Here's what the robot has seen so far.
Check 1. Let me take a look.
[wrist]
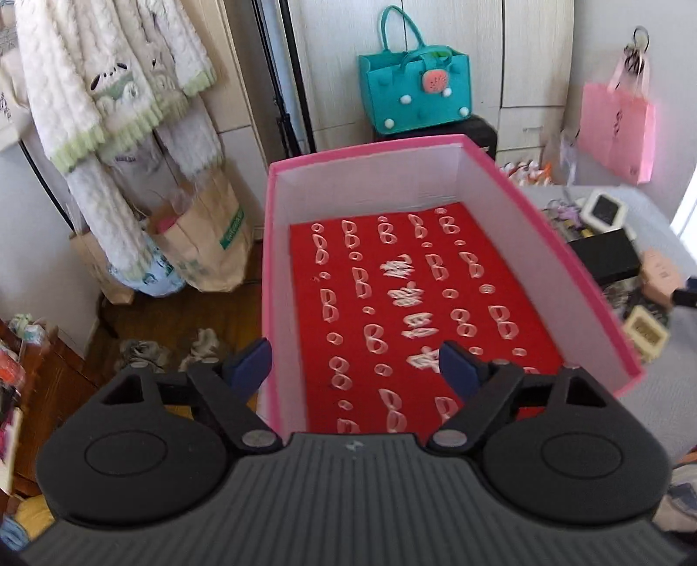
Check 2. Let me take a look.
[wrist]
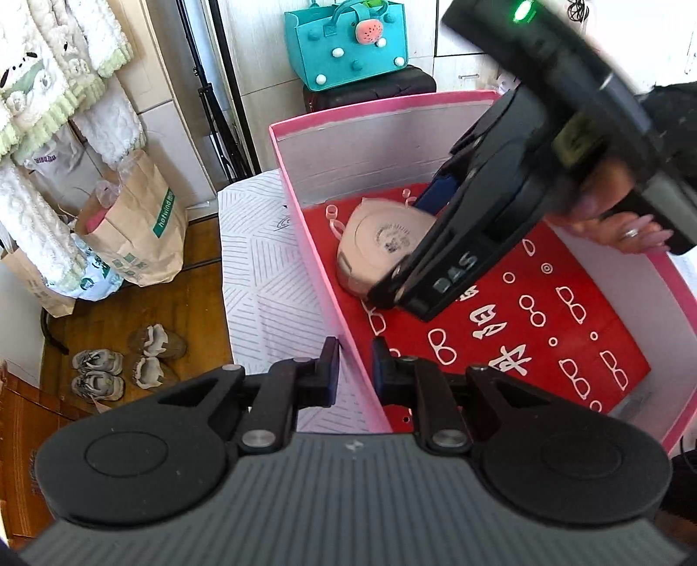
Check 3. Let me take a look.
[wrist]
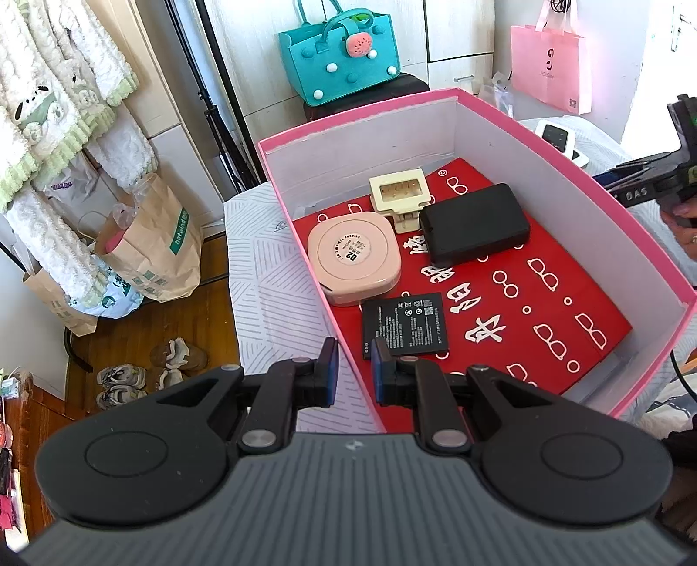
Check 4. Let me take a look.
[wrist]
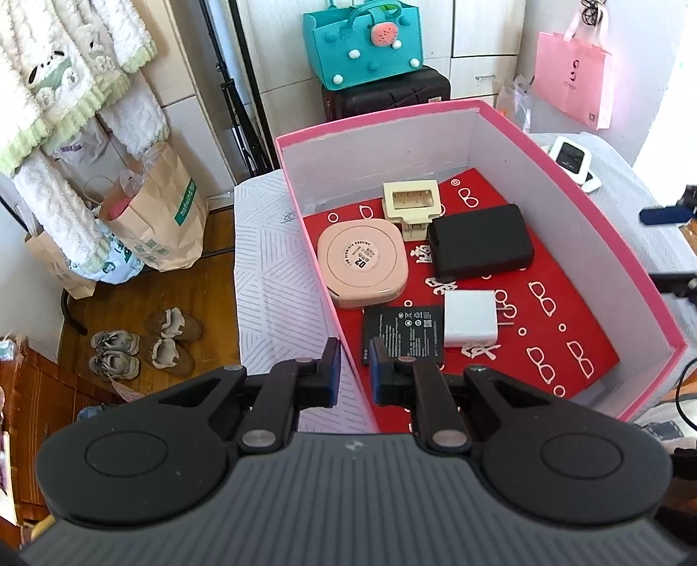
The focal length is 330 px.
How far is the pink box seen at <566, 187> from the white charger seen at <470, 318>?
About 13.2 cm.
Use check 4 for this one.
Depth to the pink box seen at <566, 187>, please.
About 21.3 cm.
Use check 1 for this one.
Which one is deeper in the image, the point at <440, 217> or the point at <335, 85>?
The point at <335, 85>.
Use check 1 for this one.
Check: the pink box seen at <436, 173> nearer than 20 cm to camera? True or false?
False.
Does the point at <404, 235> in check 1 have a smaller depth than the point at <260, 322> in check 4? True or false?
False.
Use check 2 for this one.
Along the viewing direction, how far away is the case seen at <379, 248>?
About 21.1 cm.
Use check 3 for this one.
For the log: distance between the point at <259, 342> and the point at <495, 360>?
About 18.3 cm.
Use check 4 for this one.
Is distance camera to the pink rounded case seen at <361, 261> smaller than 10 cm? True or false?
False.
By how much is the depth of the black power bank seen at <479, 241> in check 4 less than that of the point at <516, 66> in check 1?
60.7 cm.
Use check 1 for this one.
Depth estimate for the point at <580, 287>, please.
About 17.8 cm.
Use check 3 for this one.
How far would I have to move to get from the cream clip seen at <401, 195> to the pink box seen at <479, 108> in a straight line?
About 11.7 cm.
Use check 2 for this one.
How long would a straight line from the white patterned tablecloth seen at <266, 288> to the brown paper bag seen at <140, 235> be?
About 71.0 cm.
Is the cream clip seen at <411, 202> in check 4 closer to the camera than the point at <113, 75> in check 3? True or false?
True.
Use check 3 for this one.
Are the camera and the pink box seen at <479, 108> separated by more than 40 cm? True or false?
False.
